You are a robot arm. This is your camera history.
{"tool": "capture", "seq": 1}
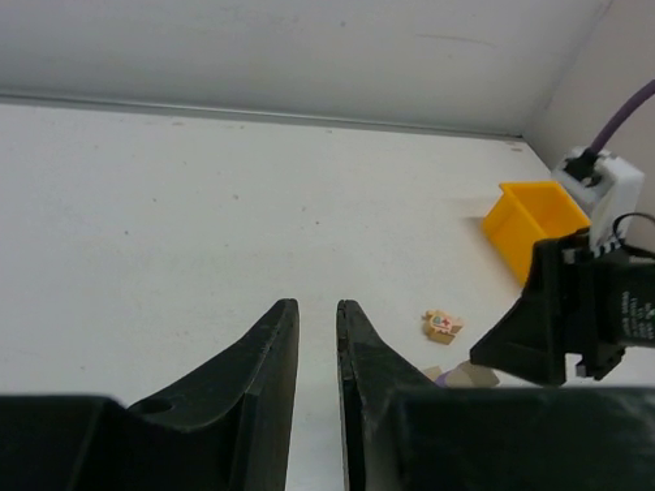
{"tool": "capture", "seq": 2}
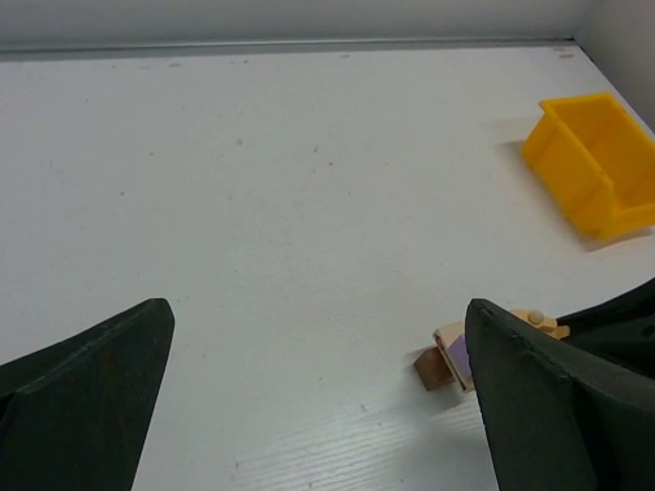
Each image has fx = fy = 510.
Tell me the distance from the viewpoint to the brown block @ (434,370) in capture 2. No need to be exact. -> 44 cm
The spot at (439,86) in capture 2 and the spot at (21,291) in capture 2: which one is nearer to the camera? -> the spot at (21,291) in capture 2
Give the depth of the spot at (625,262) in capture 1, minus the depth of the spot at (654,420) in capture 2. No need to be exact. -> 25 cm
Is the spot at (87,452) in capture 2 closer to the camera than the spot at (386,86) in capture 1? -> yes
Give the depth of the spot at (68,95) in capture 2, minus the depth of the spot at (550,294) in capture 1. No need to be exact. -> 25 cm
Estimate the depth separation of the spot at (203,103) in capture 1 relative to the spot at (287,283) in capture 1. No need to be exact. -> 20 cm
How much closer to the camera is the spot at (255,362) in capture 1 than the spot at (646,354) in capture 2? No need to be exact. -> 20 cm
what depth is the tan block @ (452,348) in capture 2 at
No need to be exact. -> 42 cm
